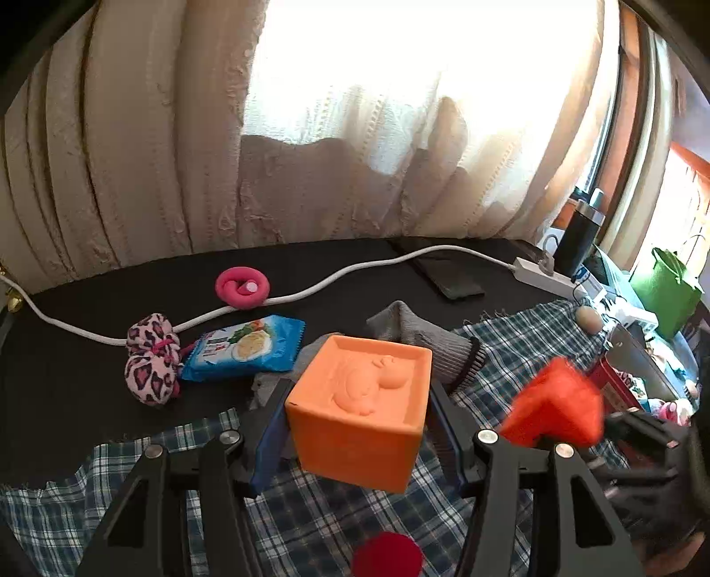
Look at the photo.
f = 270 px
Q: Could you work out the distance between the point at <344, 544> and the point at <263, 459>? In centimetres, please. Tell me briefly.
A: The distance separating the point at <344, 544> and the point at <263, 459> is roughly 11.8 centimetres.
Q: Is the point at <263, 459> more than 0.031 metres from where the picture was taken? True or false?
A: true
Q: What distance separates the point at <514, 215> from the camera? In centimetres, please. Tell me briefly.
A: Measured from the camera, the point at <514, 215> is 49.6 centimetres away.
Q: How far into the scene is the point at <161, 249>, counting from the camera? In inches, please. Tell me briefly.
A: The point at <161, 249> has a depth from the camera of 11.6 inches.
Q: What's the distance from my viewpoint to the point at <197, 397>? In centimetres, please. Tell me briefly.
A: The camera sees the point at <197, 397> at a depth of 18.5 centimetres.
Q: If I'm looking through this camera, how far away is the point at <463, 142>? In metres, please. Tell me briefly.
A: The distance between the lens and the point at <463, 142> is 0.347 metres.
